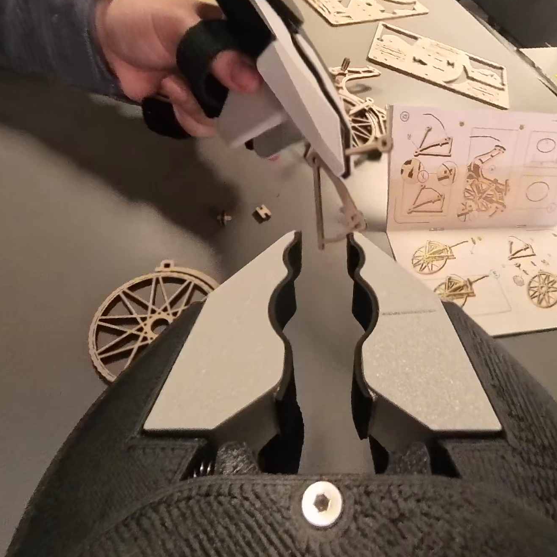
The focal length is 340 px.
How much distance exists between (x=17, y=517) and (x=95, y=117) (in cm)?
24.3

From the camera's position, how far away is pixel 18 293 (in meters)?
0.202

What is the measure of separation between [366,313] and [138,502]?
6.8 centimetres

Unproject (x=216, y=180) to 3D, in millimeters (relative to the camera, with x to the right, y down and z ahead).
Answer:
(-41, -71, 251)

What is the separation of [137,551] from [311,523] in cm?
2.3

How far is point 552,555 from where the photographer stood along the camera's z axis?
0.042 m

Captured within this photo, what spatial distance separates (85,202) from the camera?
233 mm

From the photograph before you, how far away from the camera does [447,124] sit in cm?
22.4

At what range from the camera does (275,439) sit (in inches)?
6.93

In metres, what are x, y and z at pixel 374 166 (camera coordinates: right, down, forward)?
(0.083, -0.094, 0.274)

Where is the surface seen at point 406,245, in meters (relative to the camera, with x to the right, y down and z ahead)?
(0.095, -0.025, 0.239)

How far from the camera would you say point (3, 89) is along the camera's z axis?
27.2 cm

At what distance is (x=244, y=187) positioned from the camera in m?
0.251

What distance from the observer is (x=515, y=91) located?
35.8 cm

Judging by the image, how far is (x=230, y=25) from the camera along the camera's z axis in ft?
0.518
